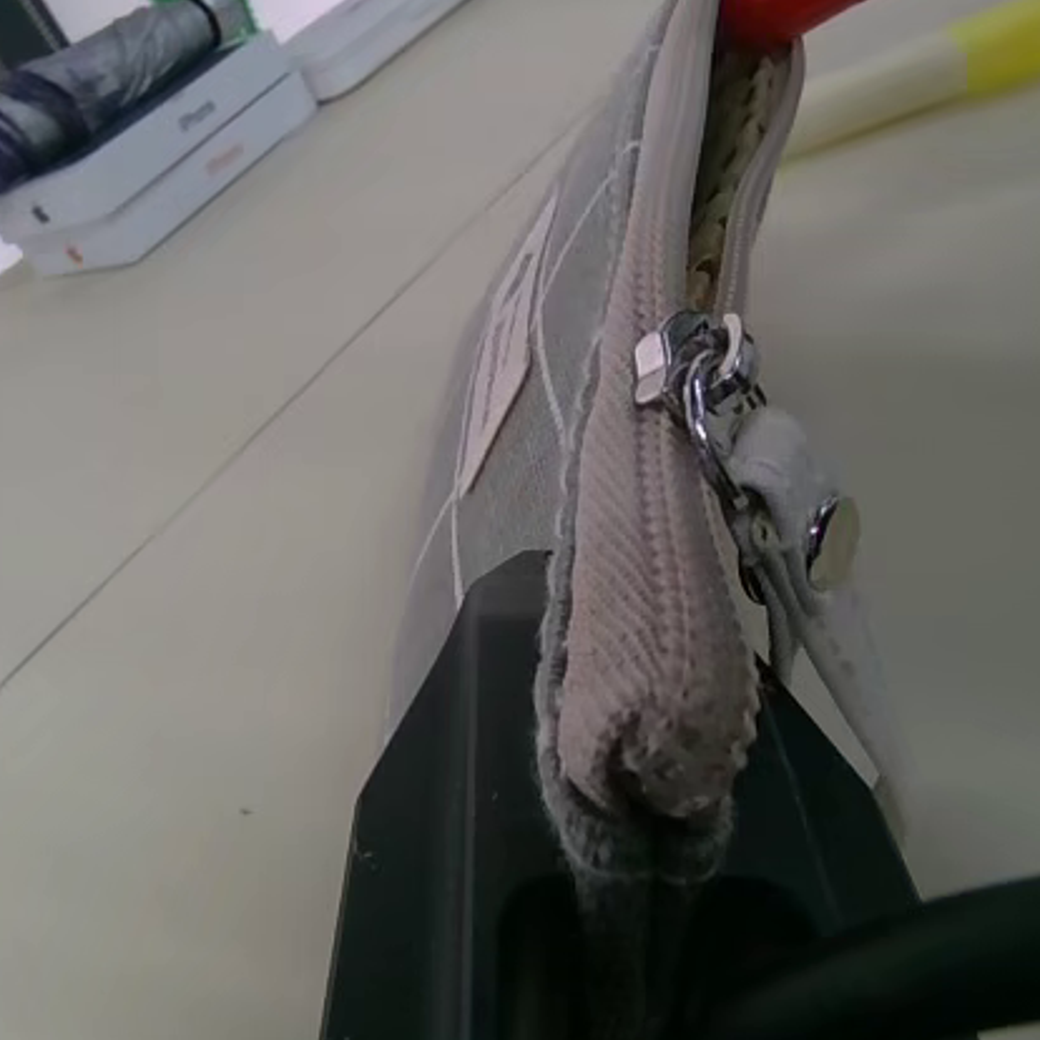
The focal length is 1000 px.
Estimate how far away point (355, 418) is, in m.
0.296
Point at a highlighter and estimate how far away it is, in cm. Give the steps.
Pixel: (930, 69)
Edges: (919, 42), (945, 107)
Apparent size = sqrt((945 - 919)**2 + (107 - 42)**2) = 70 px
Physical size ~ 2.1 cm
Distance from the camera = focal length * physical size / apparent size = 1000 * 2.1 / 70 = 30.0 cm
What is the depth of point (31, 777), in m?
0.226
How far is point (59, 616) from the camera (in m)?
0.278
